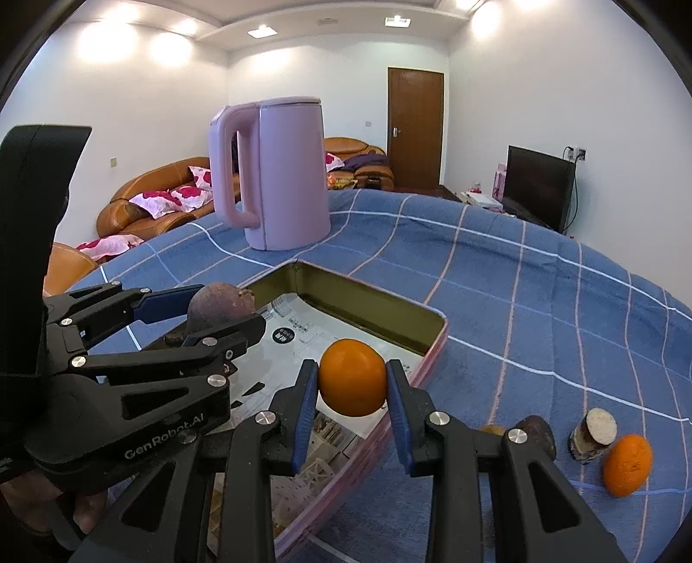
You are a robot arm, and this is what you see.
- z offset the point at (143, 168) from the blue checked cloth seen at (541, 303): 171.7 cm
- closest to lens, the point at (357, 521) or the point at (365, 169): the point at (357, 521)
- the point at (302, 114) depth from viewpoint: 27.3 cm
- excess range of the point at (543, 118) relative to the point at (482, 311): 90.7 cm
